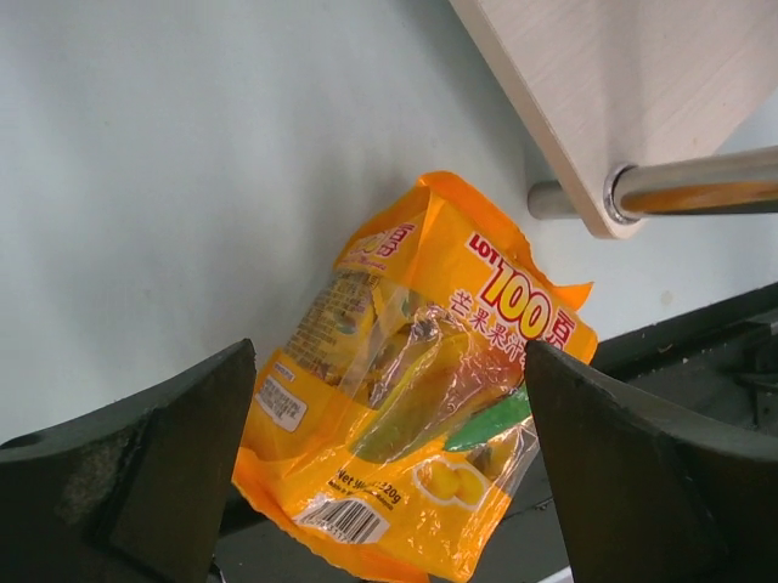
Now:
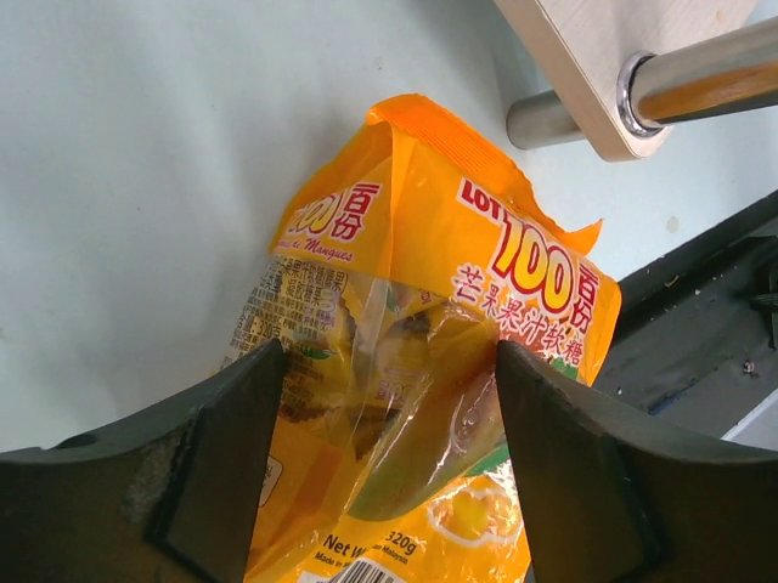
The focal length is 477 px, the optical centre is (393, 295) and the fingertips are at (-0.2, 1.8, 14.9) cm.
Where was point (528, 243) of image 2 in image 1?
[513, 285]
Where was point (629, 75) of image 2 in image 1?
[614, 177]
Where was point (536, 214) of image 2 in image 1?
[531, 268]
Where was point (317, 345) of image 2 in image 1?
[348, 324]
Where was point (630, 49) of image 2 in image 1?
[617, 159]
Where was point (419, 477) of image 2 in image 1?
[410, 435]
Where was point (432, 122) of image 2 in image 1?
[460, 191]
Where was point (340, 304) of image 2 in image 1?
[370, 297]
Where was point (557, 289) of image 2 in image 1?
[531, 323]
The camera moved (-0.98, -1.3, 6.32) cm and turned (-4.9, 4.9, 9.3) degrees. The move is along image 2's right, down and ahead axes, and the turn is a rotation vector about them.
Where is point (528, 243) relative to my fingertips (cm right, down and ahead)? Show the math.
Match in image 1: (513, 285)
Lens distortion: small
Without the rotation = (513, 285) rotated by (4.9, -4.9, -9.3) degrees = (465, 229)
Disparity in x = 465 - 528 = -63 px
Pixels from centre = 465 - 393 = 72 px
Depth = (focal length × move right - pixels from centre × move ahead) / disparity = (477 × (-0.98) - 72 × 6.32) / (-63) = (-467.46 - 455.04) / (-63) = -922.5 / (-63) = 14.6 cm
Right of the camera = (x - centre x) × depth / focal length = (528 - 393) × 14.6 / 477 = 4.1 cm
Down from the camera = (y - centre y) × depth / focal length = (243 - 295) × 14.6 / 477 = -1.6 cm
Offset = (right, down, depth) - fingertips = (4.1, -1.6, 14.6) - (-0.2, 1.8, 14.9) = (4.3, -3.4, -0.3) cm
Between the fingers? no
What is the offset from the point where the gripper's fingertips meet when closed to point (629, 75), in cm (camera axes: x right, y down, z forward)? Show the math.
Match in image 1: (614, 177)
Lens distortion: small
Without the rotation = (614, 177) rotated by (4.9, -4.9, -9.3) degrees = (547, 106)
Disparity in x = 547 - 629 = -82 px
Pixels from centre = 547 - 393 = 154 px
Depth = (focal length × move right - pixels from centre × move ahead) / disparity = (477 × (-0.98) - 154 × 6.32) / (-82) = (-467.46 - 973.28) / (-82) = -1440.74 / (-82) = 17.6 cm
Right of the camera = (x - centre x) × depth / focal length = (629 - 393) × 17.6 / 477 = 8.7 cm
Down from the camera = (y - centre y) × depth / focal length = (75 - 295) × 17.6 / 477 = -8.1 cm
Offset = (right, down, depth) - fingertips = (8.7, -8.1, 17.6) - (-0.2, 1.8, 14.9) = (8.9, -9.9, 2.7) cm
Between the fingers? no
